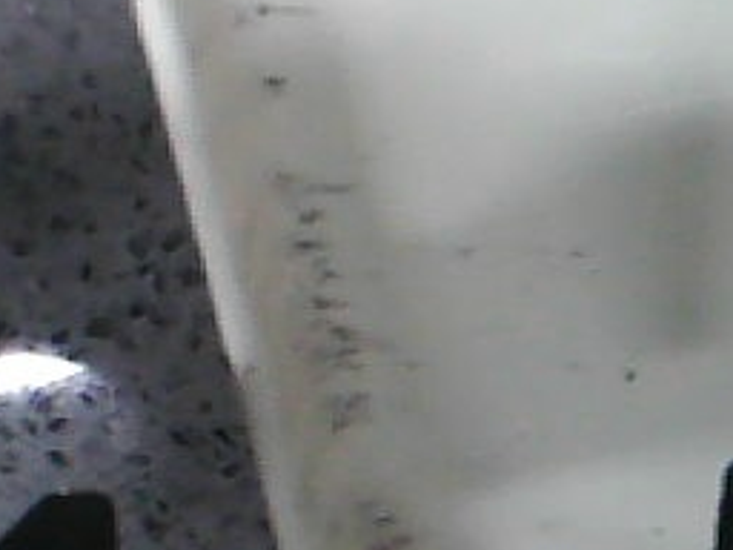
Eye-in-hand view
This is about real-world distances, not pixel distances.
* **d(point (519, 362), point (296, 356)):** 2.3 cm
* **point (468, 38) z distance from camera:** 11.0 cm
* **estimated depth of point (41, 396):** 11.1 cm
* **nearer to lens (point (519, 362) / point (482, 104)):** point (482, 104)
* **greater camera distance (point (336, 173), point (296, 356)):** point (296, 356)
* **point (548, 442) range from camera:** 14.9 cm
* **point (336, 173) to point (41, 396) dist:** 2.9 cm
